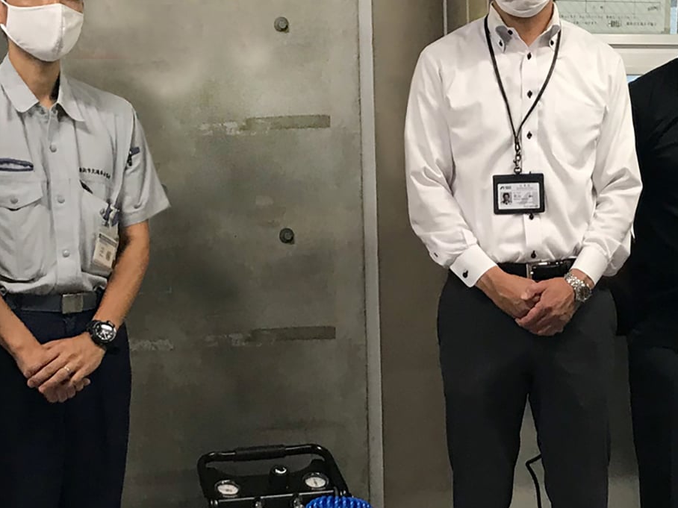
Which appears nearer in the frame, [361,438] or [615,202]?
[615,202]

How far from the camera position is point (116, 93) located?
3.85 metres

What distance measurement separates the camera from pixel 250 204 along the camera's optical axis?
13.0ft

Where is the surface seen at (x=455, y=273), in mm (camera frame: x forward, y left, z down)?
(3359, -284, 47)

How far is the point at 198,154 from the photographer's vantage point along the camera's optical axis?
3.92 meters

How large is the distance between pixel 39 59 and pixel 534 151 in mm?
1165

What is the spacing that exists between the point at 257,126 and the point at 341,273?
48 cm

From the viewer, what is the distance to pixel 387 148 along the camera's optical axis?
13.2 feet

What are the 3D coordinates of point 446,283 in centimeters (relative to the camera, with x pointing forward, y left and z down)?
(347, -27, 7)

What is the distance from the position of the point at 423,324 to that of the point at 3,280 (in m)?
1.33

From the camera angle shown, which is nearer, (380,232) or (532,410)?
(532,410)

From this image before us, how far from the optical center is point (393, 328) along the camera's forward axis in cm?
404

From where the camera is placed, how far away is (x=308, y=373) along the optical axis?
157 inches

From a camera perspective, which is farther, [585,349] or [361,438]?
[361,438]

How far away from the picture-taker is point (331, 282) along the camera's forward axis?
4.02 metres

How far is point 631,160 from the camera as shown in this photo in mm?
3405

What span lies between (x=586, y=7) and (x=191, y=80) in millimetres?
1231

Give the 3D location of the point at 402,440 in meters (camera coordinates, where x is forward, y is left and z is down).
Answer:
(4.04, -0.19, 0.55)

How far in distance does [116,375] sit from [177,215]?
749 mm

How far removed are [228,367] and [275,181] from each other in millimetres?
544

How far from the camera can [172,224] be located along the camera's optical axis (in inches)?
153
